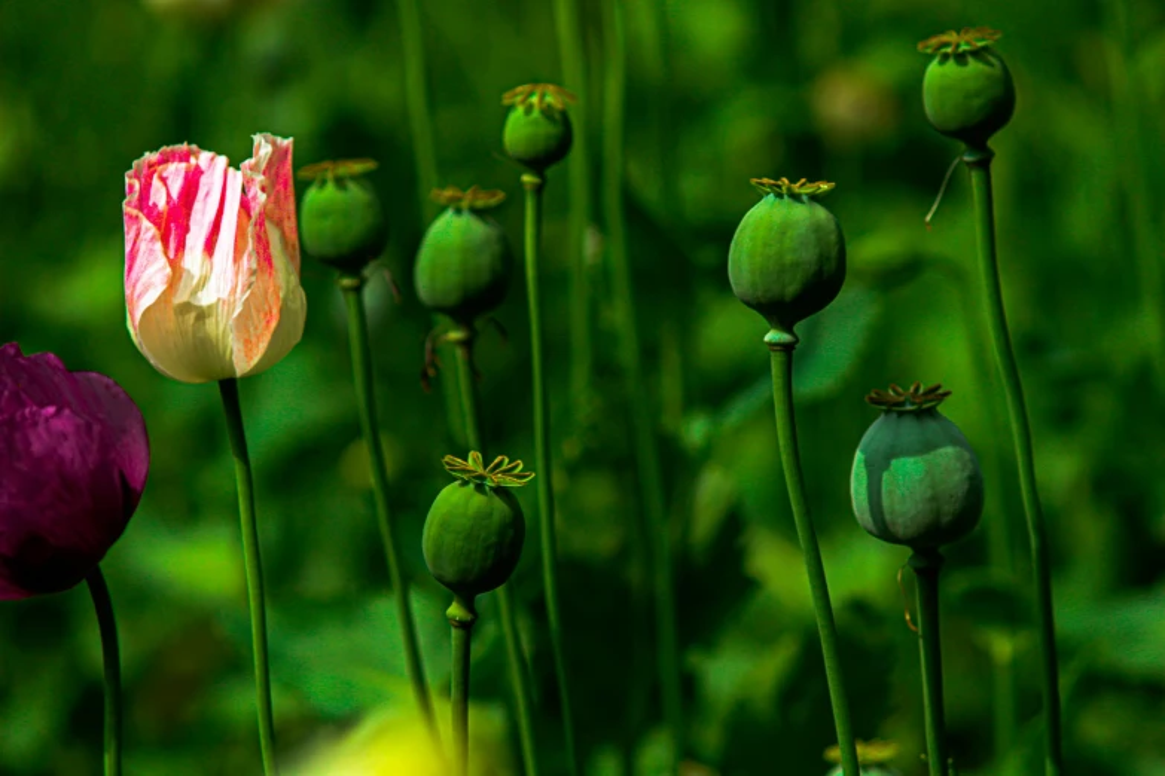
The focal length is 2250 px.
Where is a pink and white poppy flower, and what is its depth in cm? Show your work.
Pixel: (212, 262)
Opposite edges: (209, 152), (214, 378)
Size in pixels = √((214 − 209)² + (378 − 152)²) = 226 px
Actual size ≈ 7.5 cm
Distance = focal length × actual size ÷ size in pixels = 2250 × 7.5 ÷ 226 = 74.7 cm
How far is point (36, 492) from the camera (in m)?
0.72
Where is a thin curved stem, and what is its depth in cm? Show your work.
Pixel: (380, 491)
Opposite edges: (344, 277), (438, 749)
Size in pixels = √((438 − 344)² + (749 − 277)²) = 481 px
Actual size ≈ 18.3 cm
Distance = focal length × actual size ÷ size in pixels = 2250 × 18.3 ÷ 481 = 85.6 cm
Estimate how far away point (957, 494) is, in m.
0.69
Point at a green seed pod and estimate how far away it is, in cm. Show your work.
Pixel: (915, 471)
Opposite edges: (900, 388), (929, 547)
Size in pixels = √((929 − 900)² + (547 − 388)²) = 162 px
Actual size ≈ 5.0 cm
Distance = focal length × actual size ÷ size in pixels = 2250 × 5.0 ÷ 162 = 69.4 cm
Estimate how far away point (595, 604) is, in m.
1.09
